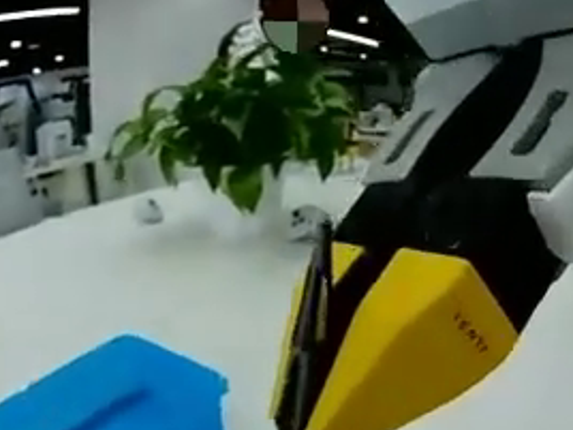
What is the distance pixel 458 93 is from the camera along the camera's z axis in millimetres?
126

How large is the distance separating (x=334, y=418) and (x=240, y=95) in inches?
23.96

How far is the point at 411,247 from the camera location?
0.09m

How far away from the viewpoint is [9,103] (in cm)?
437.7

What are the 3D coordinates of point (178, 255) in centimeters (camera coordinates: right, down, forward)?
(-16.7, 5.9, 68.9)

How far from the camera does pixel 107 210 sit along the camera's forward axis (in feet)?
3.46

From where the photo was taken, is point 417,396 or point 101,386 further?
point 101,386

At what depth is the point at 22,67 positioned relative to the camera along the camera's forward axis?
4408 mm

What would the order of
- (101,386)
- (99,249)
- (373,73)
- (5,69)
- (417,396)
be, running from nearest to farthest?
(417,396), (101,386), (99,249), (5,69), (373,73)

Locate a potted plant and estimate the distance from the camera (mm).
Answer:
(242, 125), 607 mm

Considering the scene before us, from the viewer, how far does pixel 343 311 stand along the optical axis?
10.1 centimetres

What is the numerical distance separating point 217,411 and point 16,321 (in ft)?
1.21

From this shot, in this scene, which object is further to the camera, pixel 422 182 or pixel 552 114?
pixel 422 182

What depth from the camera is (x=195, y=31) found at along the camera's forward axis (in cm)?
301.8

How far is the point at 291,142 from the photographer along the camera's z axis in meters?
0.68

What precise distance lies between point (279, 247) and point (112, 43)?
3.19m

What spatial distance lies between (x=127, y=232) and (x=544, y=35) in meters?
0.84

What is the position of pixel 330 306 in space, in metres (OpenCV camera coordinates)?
(0.010, 0.021, 0.101)
